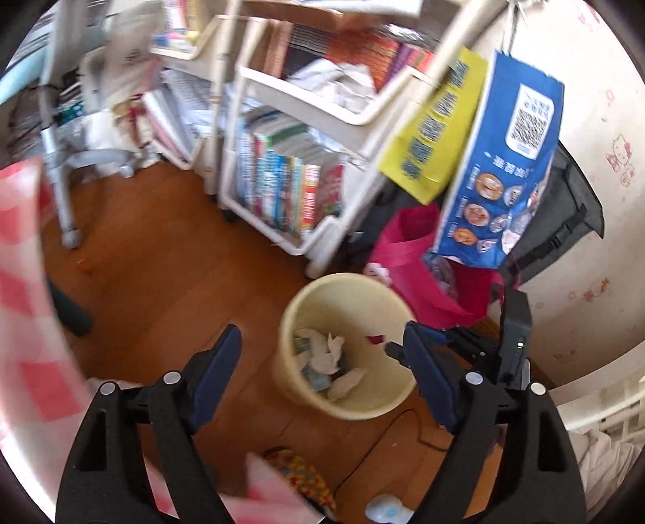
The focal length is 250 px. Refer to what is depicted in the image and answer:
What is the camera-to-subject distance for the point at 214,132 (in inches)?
19.60

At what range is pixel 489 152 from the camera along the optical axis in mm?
192

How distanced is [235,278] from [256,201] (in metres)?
0.193

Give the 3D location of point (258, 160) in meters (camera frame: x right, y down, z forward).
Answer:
(-0.136, -0.223, 0.503)

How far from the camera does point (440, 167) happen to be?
0.779 feet

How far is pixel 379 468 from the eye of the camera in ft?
1.379

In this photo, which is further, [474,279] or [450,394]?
[474,279]

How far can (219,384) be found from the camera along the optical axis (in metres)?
0.080

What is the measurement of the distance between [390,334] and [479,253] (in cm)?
19.6

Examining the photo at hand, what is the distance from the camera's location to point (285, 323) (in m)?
0.298

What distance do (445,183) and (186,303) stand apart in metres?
0.545

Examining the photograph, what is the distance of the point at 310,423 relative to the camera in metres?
0.449

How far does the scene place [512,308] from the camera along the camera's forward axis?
155mm

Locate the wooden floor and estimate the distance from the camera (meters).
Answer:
(161, 258), 0.527 meters

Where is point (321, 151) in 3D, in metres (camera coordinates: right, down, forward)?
(0.002, -0.266, 0.560)

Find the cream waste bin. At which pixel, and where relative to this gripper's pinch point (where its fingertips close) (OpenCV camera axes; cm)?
(387, 397), offset (9.7, 16.0, 17.9)

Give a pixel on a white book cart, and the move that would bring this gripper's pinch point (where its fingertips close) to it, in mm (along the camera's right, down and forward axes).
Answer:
(290, 169), offset (-64, -234, 380)

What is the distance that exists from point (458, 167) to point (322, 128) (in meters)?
0.223

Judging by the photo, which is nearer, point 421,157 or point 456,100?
point 456,100

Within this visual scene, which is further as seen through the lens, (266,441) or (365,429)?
(365,429)
